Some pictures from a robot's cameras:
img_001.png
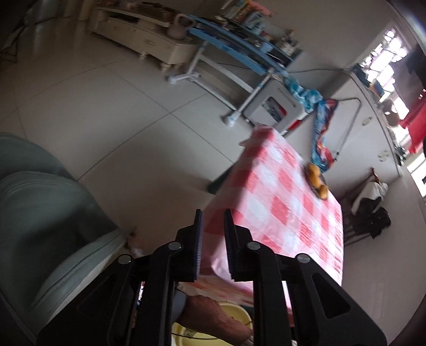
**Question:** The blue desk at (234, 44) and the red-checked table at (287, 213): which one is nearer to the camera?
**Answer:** the red-checked table

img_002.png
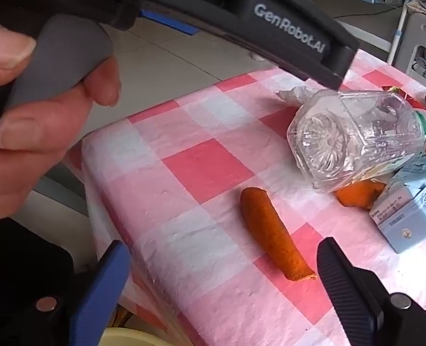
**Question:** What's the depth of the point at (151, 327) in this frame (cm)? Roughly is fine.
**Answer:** 50 centimetres

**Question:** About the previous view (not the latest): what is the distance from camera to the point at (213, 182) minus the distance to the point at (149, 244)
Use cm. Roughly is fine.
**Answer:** 29 centimetres

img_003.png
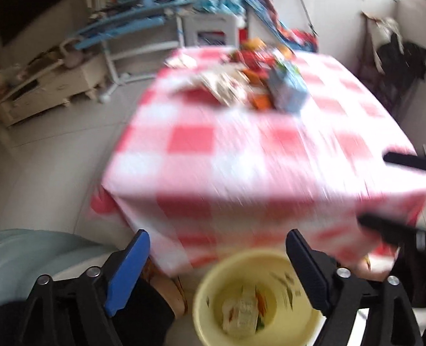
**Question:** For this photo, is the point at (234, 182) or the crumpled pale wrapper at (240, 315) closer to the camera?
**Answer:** the point at (234, 182)

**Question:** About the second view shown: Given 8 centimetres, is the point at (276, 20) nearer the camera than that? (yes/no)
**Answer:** yes

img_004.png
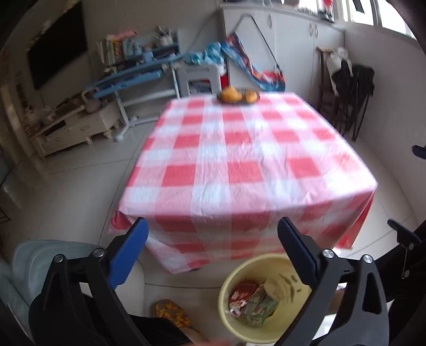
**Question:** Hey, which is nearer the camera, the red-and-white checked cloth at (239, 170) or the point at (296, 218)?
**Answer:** the point at (296, 218)

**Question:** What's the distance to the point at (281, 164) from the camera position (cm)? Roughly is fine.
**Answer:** 28 centimetres

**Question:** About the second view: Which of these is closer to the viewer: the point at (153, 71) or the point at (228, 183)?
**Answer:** the point at (228, 183)

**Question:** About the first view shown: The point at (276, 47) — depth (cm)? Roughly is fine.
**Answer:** 94 centimetres

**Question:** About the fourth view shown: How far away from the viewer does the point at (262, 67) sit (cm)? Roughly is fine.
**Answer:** 110 centimetres

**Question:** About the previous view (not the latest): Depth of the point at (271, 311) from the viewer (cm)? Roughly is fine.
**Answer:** 41 centimetres

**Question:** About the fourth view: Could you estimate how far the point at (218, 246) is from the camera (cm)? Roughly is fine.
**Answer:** 32 centimetres

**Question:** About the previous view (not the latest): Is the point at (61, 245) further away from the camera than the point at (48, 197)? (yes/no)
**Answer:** no

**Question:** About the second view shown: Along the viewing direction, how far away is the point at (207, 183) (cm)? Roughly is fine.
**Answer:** 23 centimetres

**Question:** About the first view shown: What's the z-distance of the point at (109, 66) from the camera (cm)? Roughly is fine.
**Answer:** 92 centimetres

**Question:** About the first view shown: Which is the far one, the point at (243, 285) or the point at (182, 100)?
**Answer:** the point at (182, 100)

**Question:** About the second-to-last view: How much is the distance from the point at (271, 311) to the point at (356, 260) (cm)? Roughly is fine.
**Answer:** 26 centimetres

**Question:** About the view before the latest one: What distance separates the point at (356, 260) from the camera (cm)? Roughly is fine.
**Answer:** 34 centimetres

